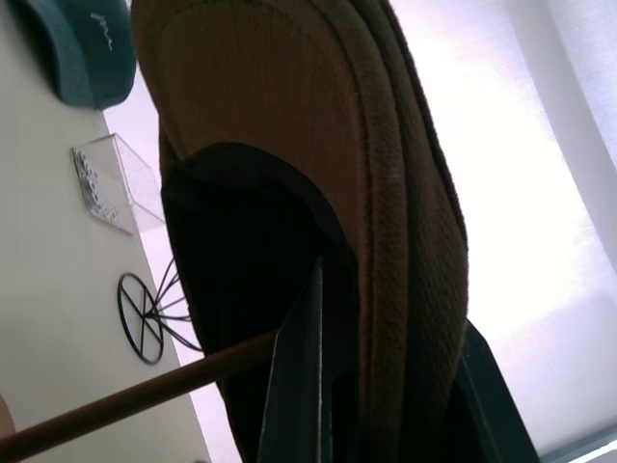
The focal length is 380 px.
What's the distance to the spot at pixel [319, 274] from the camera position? 7.7cm
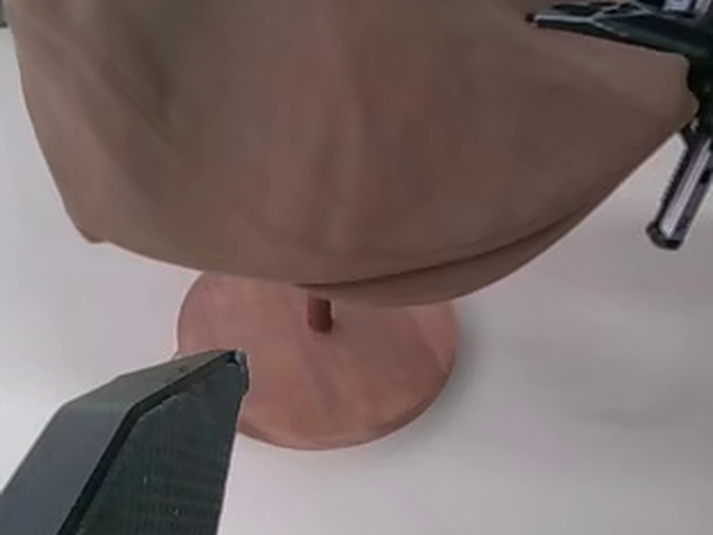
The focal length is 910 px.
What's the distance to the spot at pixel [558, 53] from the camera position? 28.5cm
